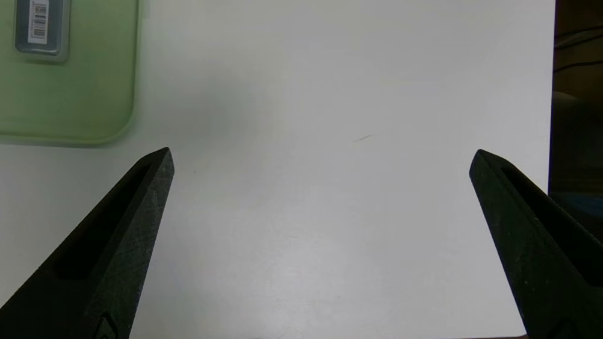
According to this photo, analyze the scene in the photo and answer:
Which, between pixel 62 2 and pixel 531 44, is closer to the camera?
pixel 62 2

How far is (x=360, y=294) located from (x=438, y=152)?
0.506ft

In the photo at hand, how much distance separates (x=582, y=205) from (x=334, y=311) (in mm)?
1259

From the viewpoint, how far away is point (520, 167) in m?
0.404

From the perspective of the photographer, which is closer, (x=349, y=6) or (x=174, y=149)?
(x=174, y=149)

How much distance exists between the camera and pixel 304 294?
34.9 centimetres

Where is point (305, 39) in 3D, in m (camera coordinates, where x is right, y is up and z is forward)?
(0.003, 0.117, 0.355)

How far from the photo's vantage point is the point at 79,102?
0.308m

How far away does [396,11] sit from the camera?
0.376m

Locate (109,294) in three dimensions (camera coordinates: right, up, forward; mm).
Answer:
(-39, -25, 77)

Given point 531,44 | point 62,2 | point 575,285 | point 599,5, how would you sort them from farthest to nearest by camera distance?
1. point 599,5
2. point 531,44
3. point 62,2
4. point 575,285

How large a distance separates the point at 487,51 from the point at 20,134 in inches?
16.86

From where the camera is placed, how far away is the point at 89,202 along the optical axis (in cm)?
31.0

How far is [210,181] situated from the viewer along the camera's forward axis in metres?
0.332

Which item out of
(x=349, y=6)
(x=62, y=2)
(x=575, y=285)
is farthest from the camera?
(x=349, y=6)

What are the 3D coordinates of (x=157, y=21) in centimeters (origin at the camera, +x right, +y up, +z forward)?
(-12.1, 12.4, 32.6)

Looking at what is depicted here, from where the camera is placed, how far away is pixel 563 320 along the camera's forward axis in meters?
0.074

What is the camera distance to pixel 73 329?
0.063 meters

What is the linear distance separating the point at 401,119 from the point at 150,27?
238mm

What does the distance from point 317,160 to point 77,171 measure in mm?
201

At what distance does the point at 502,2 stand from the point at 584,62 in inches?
47.76

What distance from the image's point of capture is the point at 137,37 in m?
0.319

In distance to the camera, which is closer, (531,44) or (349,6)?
(349,6)
